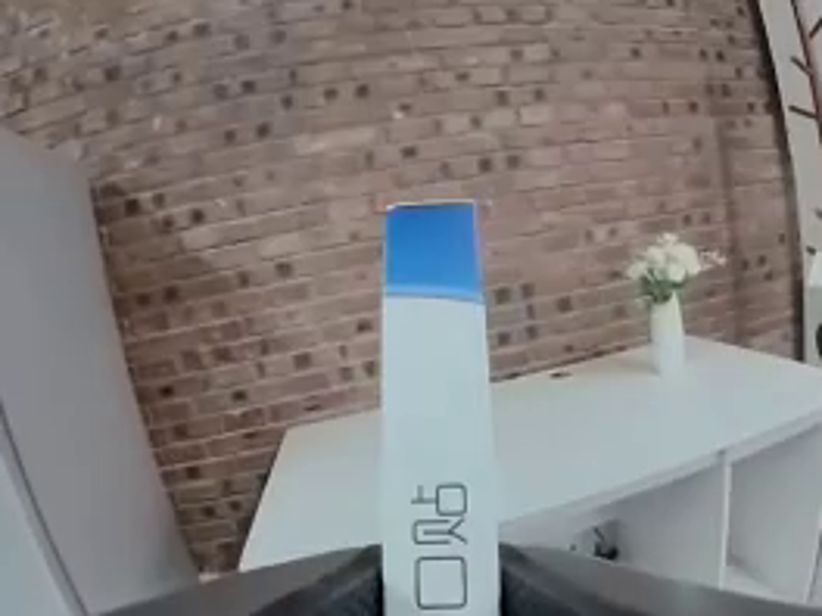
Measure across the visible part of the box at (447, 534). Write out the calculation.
Actual span ≈ 2.5 cm
Edge pixels: (380, 536), (499, 533)
Apparent span = √((499 - 380)² + (536 - 533)²) = 119 px
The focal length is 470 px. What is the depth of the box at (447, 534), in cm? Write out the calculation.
Distance = focal length · actual span / apparent span = 470 · 2.5 / 119 = 9.9 cm
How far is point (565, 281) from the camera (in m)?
1.319
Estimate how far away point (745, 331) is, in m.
1.504
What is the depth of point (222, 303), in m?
1.123
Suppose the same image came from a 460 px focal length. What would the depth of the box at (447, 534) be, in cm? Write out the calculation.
Distance = focal length · actual span / apparent span = 460 · 2.5 / 119 = 9.7 cm
